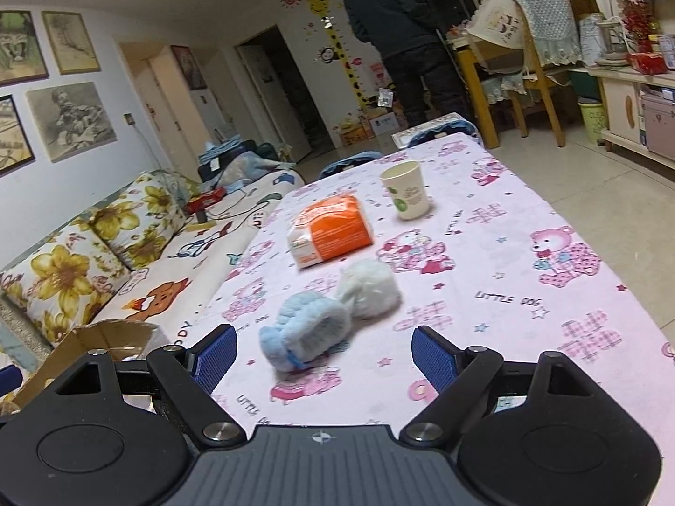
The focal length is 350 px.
Query: To look directly at the cardboard box at <125, 337>, should a person sharing the camera's viewpoint turn left or right?
Result: left
Query: Would the cardboard box at <125, 337> have to move rightward in the picture to reach its centre?
Result: yes
